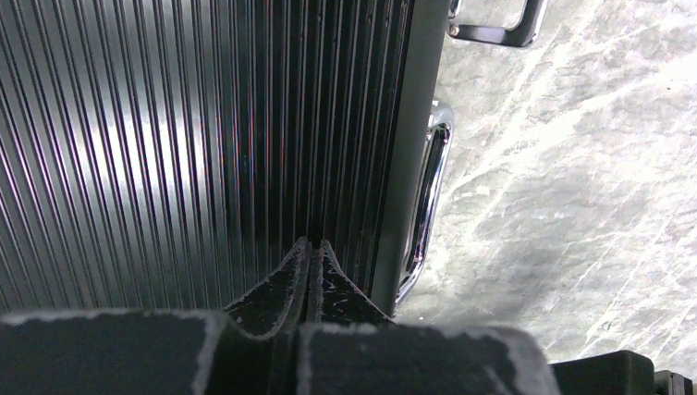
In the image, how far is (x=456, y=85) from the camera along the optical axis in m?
0.200

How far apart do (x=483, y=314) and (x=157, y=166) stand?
23.3 centimetres

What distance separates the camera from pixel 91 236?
0.521 feet

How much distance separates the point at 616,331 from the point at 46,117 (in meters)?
0.393

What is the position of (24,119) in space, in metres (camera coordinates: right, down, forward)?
(-0.114, -0.027, 0.135)

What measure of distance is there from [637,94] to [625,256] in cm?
11.9

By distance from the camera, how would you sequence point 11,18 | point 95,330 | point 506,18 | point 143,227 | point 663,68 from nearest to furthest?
point 95,330, point 11,18, point 143,227, point 506,18, point 663,68

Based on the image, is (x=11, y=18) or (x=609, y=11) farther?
(x=609, y=11)

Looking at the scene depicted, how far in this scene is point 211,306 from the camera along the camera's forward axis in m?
0.190

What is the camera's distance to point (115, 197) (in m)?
0.155

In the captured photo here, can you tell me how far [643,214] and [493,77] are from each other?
154 mm

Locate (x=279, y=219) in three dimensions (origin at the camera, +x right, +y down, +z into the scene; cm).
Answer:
(-3.1, 1.0, 17.8)

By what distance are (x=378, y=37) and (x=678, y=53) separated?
17.6cm

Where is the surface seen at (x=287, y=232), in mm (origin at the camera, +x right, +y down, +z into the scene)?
(-28, 16, 182)

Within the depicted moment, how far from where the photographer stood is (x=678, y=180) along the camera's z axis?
0.259 metres

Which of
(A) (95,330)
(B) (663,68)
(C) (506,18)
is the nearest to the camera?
(A) (95,330)

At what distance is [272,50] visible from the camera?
14.6 cm

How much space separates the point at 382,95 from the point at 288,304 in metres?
0.103

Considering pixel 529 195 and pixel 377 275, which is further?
pixel 529 195

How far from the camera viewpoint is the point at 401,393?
0.100 feet

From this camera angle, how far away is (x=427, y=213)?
22.5 cm

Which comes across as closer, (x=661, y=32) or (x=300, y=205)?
(x=300, y=205)

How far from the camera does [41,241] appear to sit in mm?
155
